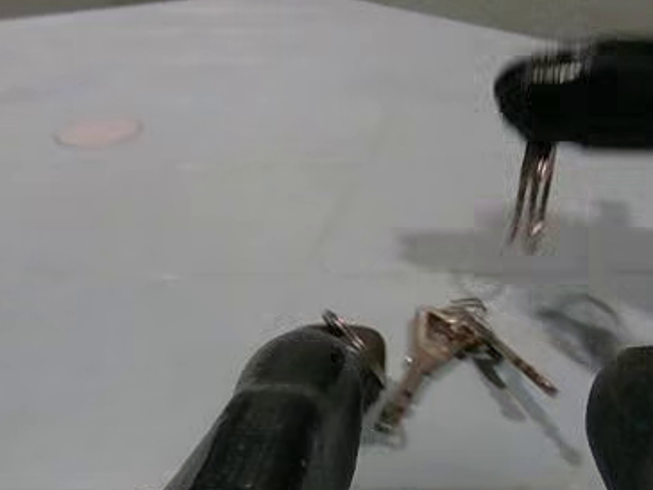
Which lies at a shorter distance from the camera: point (426, 278) or point (328, 403)? point (328, 403)
How far does point (449, 349) sit from point (233, 183), in cm? Write numbers in words. eighteen centimetres
Depth reading at the keys at pixel (442, 338), in cm? Write numbers in words. Not visible? Then just say "NOT_FOUND". twenty-four centimetres
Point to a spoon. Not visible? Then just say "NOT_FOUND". NOT_FOUND
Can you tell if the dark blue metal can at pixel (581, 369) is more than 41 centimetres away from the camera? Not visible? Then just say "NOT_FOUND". NOT_FOUND
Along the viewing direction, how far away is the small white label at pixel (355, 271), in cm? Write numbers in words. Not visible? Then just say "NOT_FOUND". NOT_FOUND
